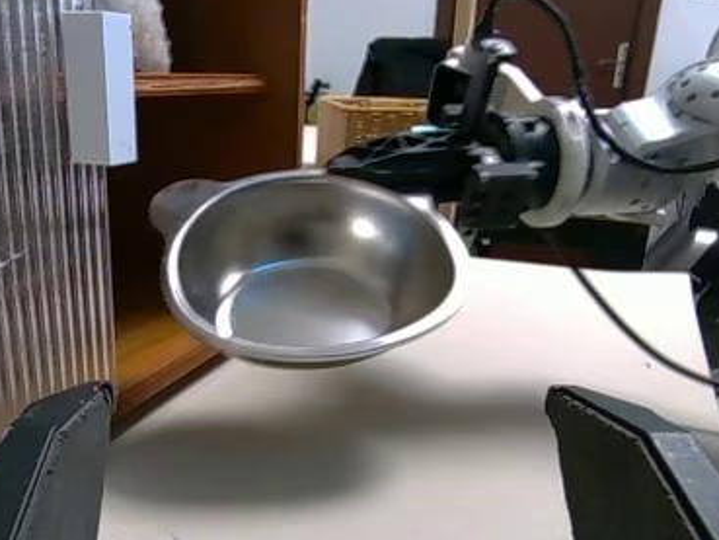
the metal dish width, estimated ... 13.9 cm
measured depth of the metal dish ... 40.1 cm
